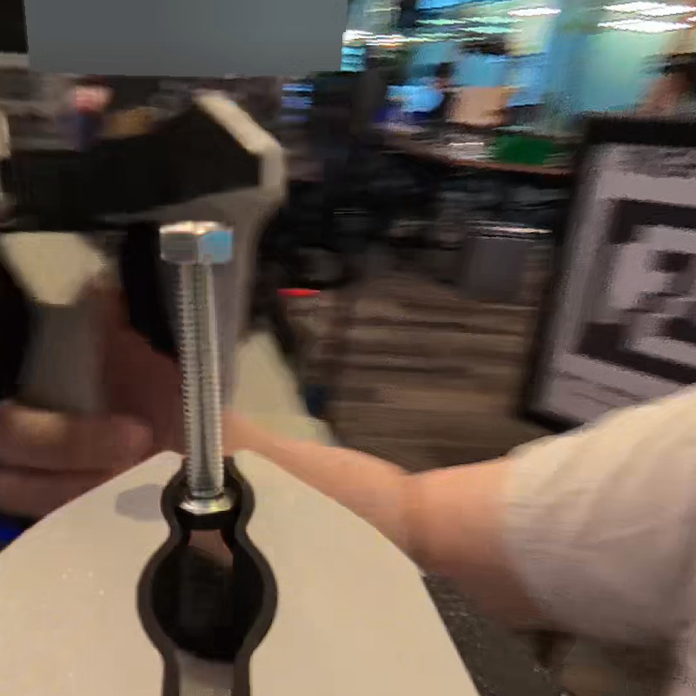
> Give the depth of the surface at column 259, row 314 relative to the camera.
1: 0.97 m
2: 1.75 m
2
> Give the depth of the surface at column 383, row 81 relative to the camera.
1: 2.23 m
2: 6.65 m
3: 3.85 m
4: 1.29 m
1
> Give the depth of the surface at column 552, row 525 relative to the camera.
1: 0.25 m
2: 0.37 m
2
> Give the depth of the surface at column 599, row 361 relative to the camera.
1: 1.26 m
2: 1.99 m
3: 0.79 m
3
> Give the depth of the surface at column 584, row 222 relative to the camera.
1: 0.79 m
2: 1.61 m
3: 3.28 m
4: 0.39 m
1
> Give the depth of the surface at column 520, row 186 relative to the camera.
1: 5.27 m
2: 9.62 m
1
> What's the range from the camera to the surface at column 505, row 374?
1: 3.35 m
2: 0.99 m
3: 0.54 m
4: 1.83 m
1
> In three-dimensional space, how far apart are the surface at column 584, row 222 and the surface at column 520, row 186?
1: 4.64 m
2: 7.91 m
1
